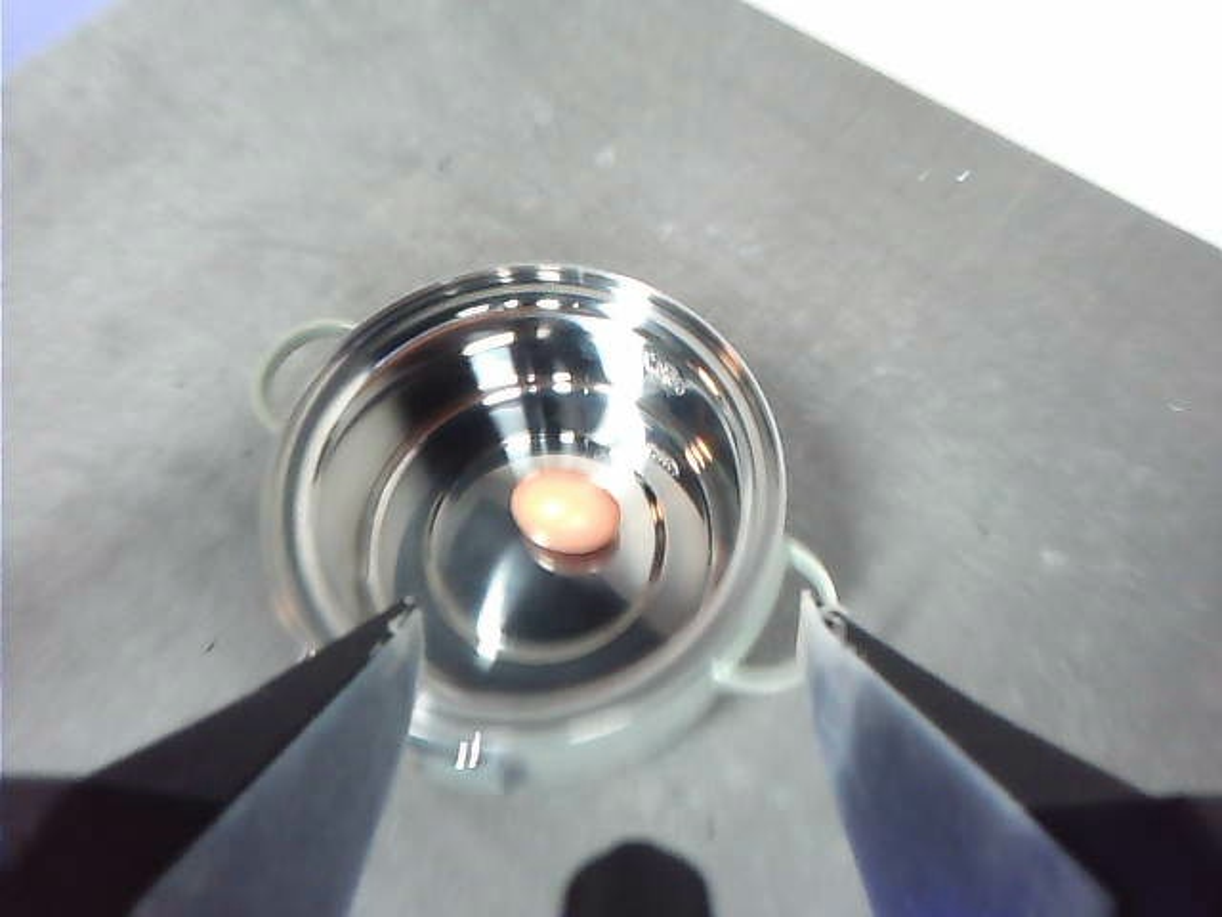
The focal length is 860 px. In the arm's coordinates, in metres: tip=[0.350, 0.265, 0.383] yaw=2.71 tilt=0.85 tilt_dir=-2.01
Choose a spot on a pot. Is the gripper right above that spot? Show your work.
Pot: pixel (459, 564)
Spot straight below the gripper: (616, 823)
Error right in the image: about -0.084 m
Error up in the image: about 0.120 m
Image right, in the arm's axes = (cos(yaw), sin(yaw)) = (cos(2.71), sin(2.71)) = (-0.908, 0.418)
Image up, in the arm's axes = (-sin(yaw), cos(yaw)) = (-0.418, -0.908)
Move = error right * image right + error up * image up = -0.084 * (-0.908, 0.418) + 0.120 * (-0.418, -0.908) = (0.026, -0.144) m
Target = tip + move = (0.350, 0.265) + (0.026, -0.144) = (0.376, 0.121) m
Length of the move = sqrt(0.026^2 + (-0.144)^2) = 0.146 m
Lined up (within 0.02 m)? 0.146 >= 0.02, so no
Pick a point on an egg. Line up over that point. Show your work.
Egg: pixel (566, 512)
Spot straight below the gripper: (616, 823)
Error right in the image: about -0.026 m
Error up in the image: about 0.136 m
Image right, in the arm's axes = (cos(yaw), sin(yaw)) = (cos(2.71), sin(2.71)) = (-0.908, 0.418)
Image up, in the arm's axes = (-sin(yaw), cos(yaw)) = (-0.418, -0.908)
Move = error right * image right + error up * image up = -0.026 * (-0.908, 0.418) + 0.136 * (-0.418, -0.908) = (-0.033, -0.134) m
Target = tip + move = (0.350, 0.265) + (-0.033, -0.134) = (0.317, 0.131) m
Length of the move = sqrt((-0.033)^2 + (-0.134)^2) = 0.138 m
Already lined up (within 0.02 m)? 0.138 >= 0.02, so no
